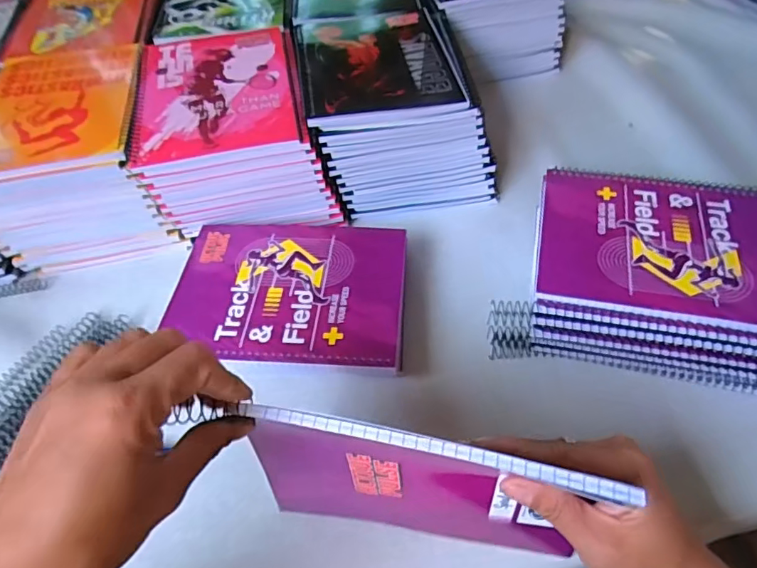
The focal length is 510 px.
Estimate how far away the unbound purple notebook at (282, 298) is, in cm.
43.6
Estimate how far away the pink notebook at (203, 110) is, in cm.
50.0
